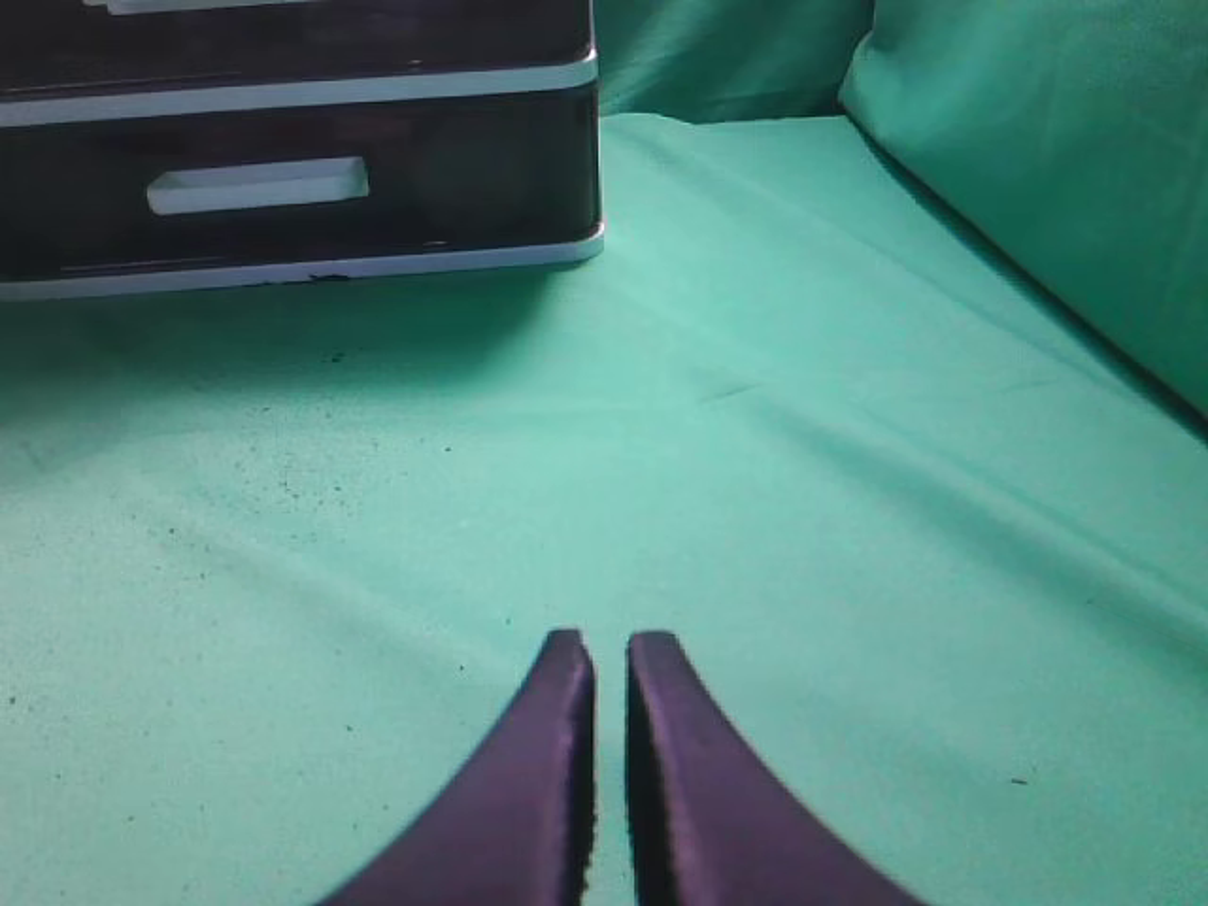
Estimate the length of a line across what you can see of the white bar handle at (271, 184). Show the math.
Real span ~ 10.3 cm
Endpoints: (147, 195), (368, 177)
Apparent span = sqrt((368 - 147)**2 + (195 - 177)**2) = 222 px
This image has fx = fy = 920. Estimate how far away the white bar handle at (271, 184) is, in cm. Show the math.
Depth = focal length * real span / apparent span = 920 * 10.3 / 222 = 42.7 cm
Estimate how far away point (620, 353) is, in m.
0.430
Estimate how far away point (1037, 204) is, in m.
0.466
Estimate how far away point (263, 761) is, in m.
0.265
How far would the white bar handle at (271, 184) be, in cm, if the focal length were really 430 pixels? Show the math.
Depth = focal length * real span / apparent span = 430 * 10.3 / 222 = 20.0 cm
